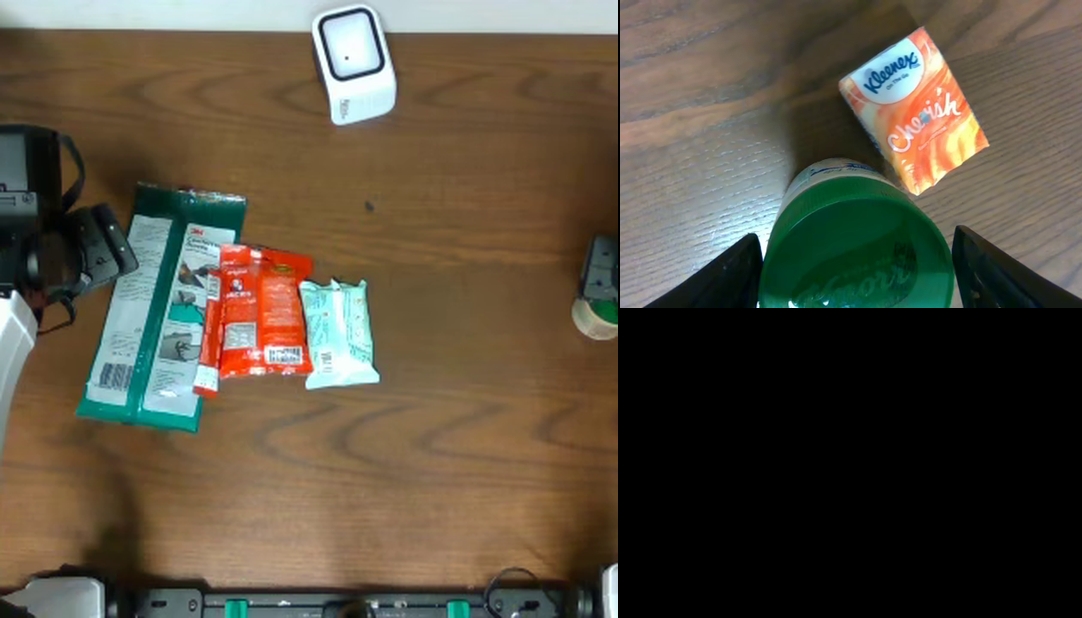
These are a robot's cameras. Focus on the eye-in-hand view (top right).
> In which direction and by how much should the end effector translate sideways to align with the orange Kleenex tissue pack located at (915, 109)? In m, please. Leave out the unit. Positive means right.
0.033
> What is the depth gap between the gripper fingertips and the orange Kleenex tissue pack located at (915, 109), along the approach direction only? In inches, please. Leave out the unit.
2.7
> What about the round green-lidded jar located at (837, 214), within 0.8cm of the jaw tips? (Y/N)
N
